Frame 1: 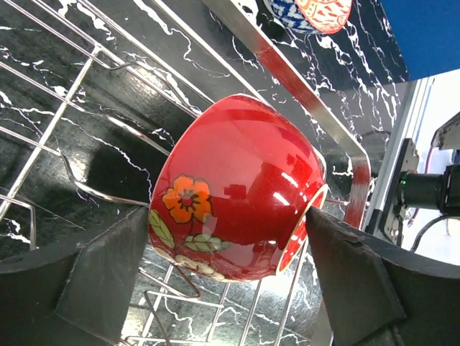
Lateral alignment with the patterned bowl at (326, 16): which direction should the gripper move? right
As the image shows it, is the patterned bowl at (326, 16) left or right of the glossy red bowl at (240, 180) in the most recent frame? right
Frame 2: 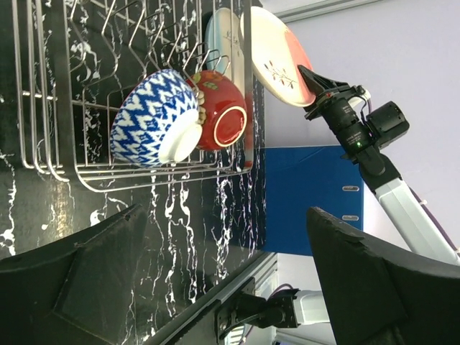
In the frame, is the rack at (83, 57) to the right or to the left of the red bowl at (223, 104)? left
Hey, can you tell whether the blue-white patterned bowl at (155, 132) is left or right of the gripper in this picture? left
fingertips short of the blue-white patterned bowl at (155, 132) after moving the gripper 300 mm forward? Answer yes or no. no
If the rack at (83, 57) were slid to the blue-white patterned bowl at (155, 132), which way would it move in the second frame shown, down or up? down
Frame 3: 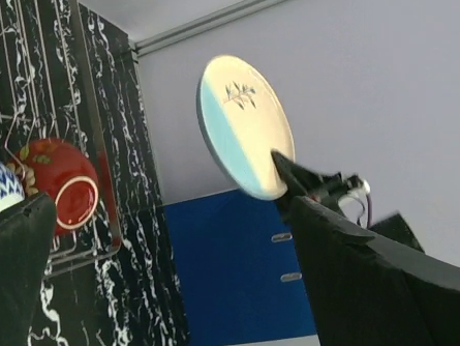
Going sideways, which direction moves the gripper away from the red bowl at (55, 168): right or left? right
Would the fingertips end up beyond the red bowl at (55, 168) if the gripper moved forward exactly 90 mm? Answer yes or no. no
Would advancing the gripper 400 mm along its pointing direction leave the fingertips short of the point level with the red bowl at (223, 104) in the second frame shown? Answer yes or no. no
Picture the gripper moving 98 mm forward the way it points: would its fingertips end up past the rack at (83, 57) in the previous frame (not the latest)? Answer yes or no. no
